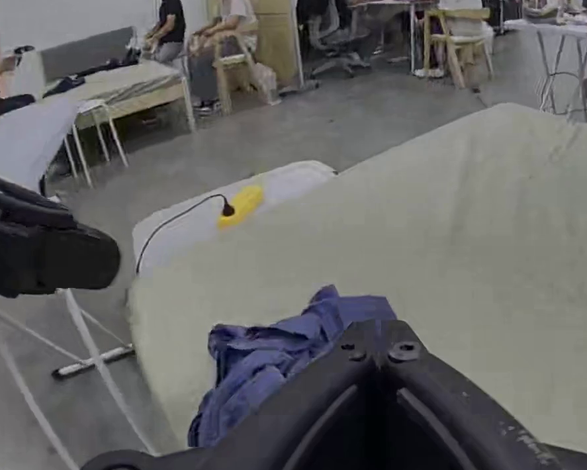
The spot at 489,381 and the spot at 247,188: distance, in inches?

Somewhere around 33.7 inches.

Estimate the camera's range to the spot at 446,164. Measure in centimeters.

Its depth is about 73.1 centimeters.

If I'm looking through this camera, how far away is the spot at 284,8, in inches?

I'd estimate 110.7 inches.

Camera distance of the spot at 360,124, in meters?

Approximately 2.352 meters.

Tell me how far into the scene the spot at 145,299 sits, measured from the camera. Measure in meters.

Roughly 0.557 meters.

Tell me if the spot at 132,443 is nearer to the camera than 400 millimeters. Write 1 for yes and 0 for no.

0

